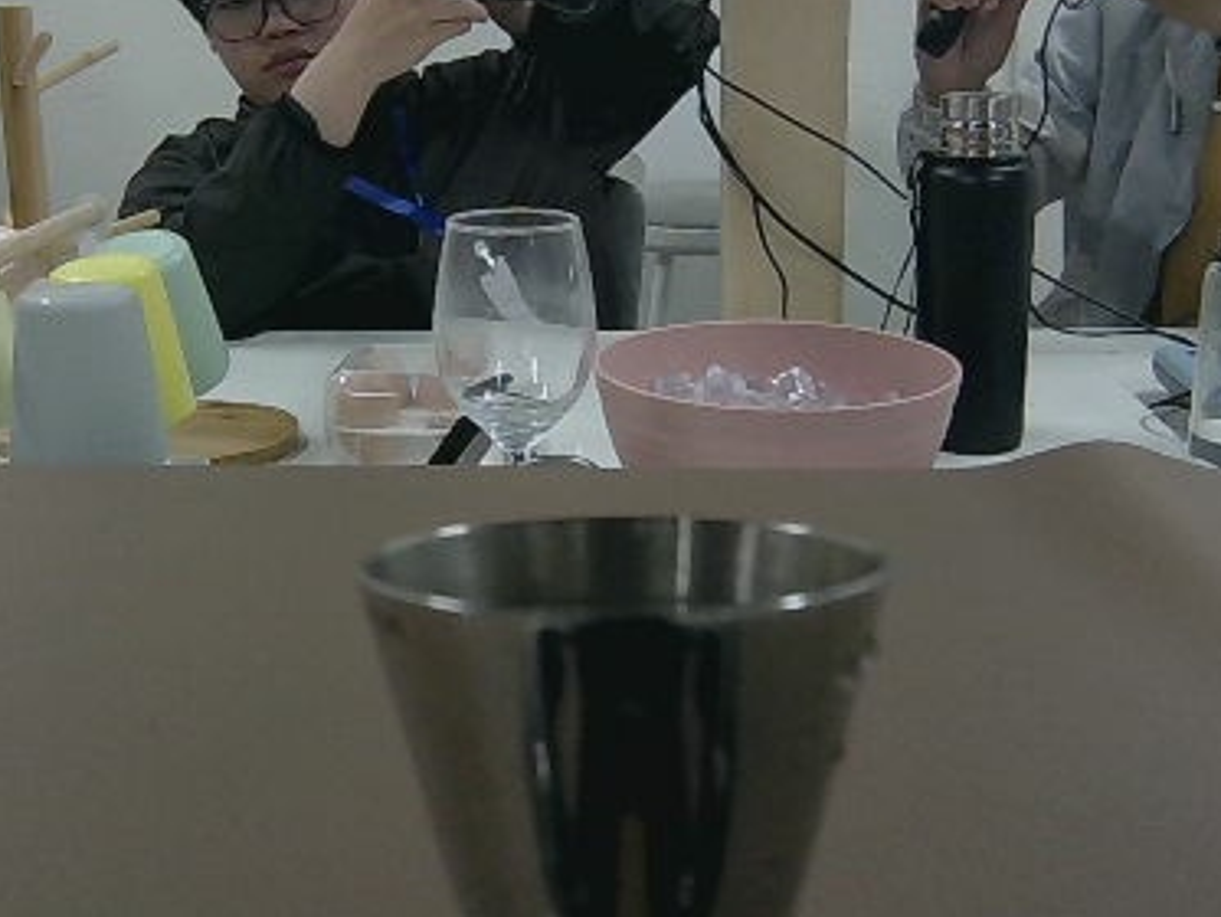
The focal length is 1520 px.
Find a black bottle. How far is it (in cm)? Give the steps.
Pixel: (973, 217)
Endpoints: (918, 273), (1029, 273)
Size in pixels = 1029 - 918 = 111 px
Physical size ≈ 6.7 cm
Distance from the camera = focal length × physical size / size in pixels = 1520 × 6.7 / 111 = 91.7 cm
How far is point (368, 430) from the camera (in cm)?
94.8
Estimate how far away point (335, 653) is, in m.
0.47
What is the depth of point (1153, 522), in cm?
56.0
